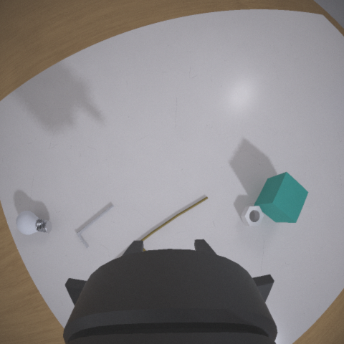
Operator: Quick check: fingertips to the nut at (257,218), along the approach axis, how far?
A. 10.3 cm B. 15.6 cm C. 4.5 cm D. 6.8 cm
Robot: A
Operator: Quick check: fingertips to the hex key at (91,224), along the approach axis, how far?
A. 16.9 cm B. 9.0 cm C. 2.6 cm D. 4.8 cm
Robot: B
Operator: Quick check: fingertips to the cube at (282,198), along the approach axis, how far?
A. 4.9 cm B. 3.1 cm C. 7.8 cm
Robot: C
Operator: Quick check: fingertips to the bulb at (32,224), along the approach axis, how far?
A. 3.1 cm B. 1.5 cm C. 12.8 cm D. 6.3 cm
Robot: D
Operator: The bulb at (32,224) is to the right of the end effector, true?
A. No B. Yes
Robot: A
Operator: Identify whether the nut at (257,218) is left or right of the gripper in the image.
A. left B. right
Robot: B
